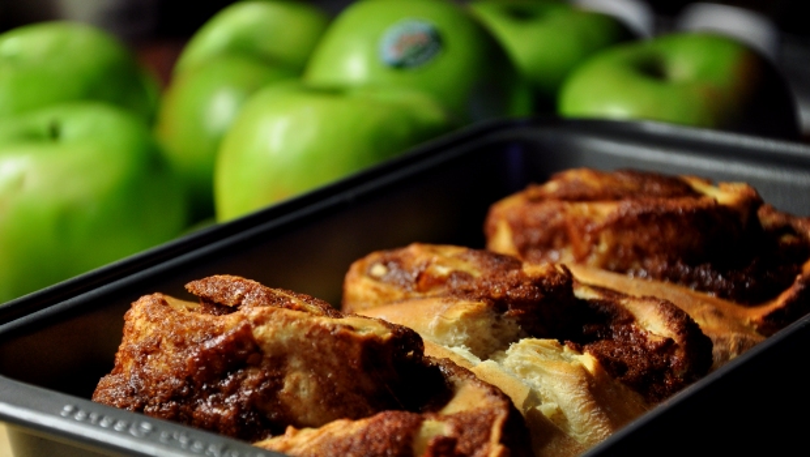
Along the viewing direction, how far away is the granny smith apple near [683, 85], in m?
0.519 m
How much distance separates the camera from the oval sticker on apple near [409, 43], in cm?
52.2 cm
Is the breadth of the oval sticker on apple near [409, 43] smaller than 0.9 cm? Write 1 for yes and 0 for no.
0
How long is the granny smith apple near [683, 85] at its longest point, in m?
0.077 m
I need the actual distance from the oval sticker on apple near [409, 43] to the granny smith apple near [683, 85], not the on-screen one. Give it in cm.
9.4 cm
